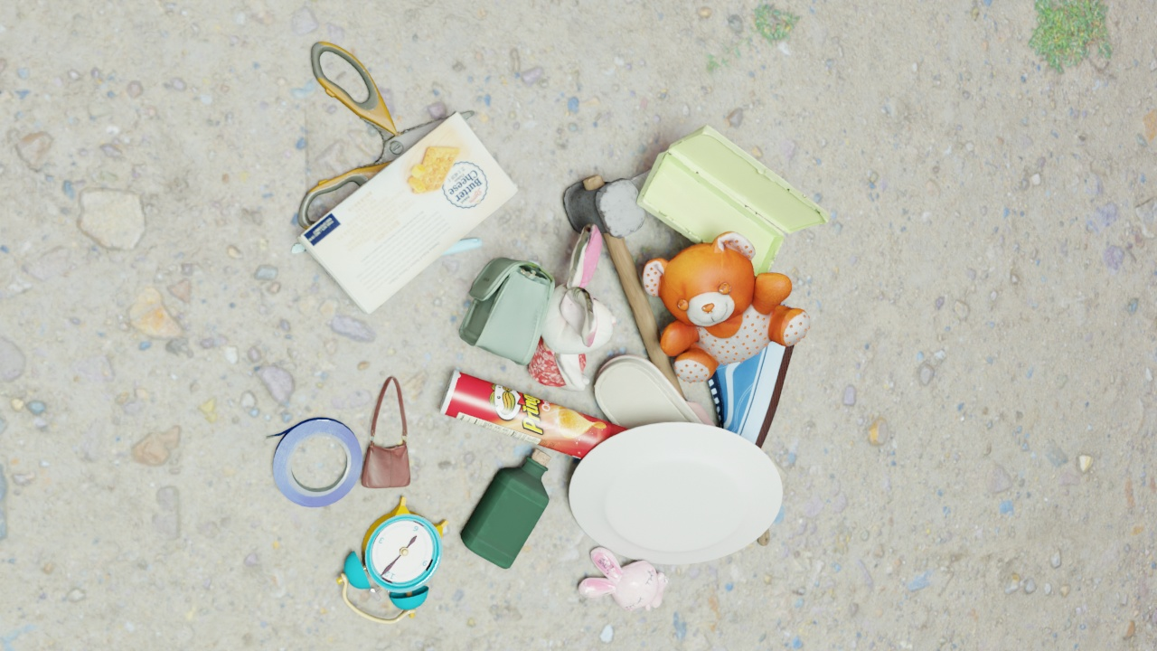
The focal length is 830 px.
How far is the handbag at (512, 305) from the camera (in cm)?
88.9
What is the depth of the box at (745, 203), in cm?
90.9
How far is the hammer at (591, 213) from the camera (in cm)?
97.1
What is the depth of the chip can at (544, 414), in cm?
92.7
